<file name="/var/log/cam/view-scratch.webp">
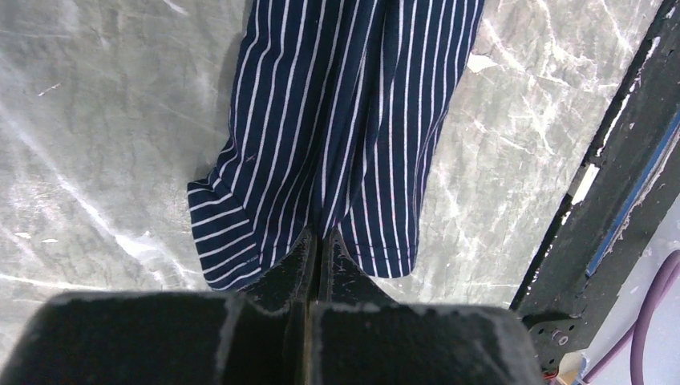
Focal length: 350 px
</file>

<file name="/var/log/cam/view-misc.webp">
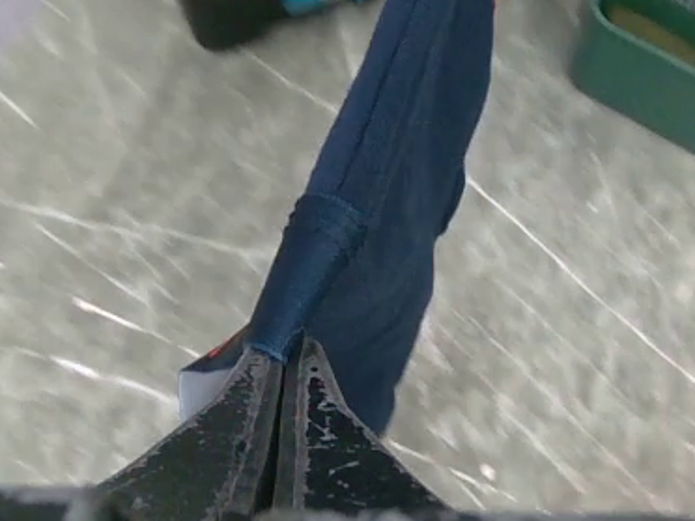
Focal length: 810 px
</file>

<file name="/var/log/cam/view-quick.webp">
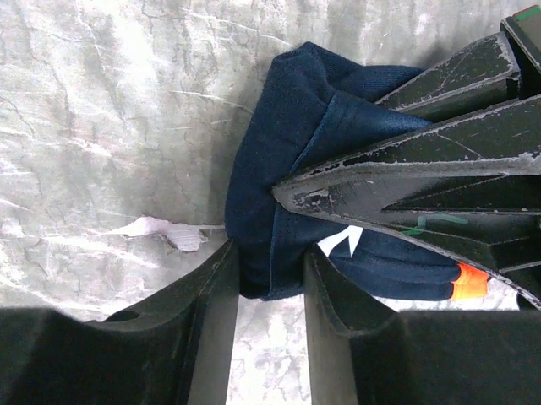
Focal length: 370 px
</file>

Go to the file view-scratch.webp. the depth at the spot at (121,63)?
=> 12.5cm
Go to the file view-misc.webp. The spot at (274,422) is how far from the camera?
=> 10.0cm
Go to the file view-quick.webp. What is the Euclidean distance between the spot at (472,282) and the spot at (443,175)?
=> 10.6cm
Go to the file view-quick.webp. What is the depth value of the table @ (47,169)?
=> 11.5cm
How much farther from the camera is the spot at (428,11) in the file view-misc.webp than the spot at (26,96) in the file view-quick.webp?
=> 5.6cm
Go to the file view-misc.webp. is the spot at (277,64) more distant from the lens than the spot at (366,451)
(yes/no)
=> yes
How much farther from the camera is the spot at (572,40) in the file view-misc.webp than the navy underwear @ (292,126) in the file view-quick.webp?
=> 52.4cm
